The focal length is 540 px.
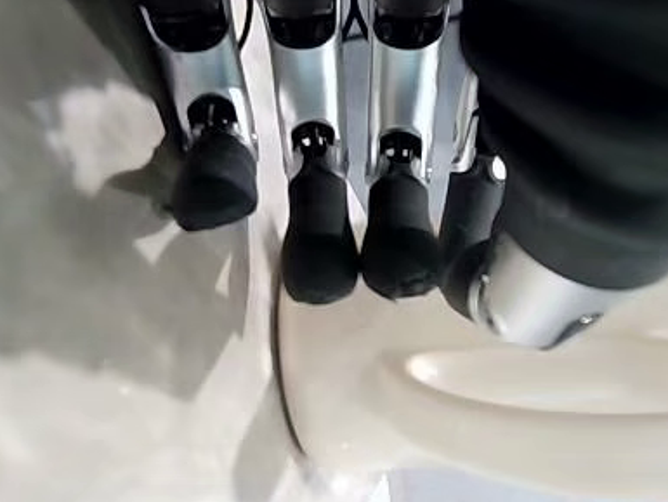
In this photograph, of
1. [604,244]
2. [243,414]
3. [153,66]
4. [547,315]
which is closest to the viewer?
[604,244]

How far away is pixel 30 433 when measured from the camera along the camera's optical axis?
0.284 feet

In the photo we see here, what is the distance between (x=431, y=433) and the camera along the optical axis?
0.147 meters

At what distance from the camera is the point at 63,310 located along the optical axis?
0.093 m

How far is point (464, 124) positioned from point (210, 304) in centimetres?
8.1

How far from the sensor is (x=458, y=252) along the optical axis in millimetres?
124

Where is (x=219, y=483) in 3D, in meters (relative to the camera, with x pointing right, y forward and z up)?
(-0.030, 0.148, -0.060)

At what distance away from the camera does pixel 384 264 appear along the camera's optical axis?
4.53 inches

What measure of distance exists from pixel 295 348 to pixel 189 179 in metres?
0.088

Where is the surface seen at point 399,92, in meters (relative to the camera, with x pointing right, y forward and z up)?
(0.015, 0.126, 0.038)

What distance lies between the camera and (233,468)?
15.6cm

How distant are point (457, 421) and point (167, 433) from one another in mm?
71

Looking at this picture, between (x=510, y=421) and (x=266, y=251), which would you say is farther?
(x=266, y=251)

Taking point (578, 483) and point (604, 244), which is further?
point (578, 483)

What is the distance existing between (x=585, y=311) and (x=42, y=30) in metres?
0.102

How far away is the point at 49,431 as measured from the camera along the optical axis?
0.090 m

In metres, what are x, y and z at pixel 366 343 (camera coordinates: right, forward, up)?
(0.010, 0.170, -0.028)

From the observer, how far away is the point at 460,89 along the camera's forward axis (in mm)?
129

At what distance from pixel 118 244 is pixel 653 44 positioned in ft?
0.313

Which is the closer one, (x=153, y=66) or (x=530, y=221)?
(x=530, y=221)

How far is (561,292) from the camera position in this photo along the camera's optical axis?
3.45 inches

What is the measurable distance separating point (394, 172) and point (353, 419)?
0.271 ft

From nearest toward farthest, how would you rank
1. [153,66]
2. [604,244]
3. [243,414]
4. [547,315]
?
[604,244] → [547,315] → [153,66] → [243,414]
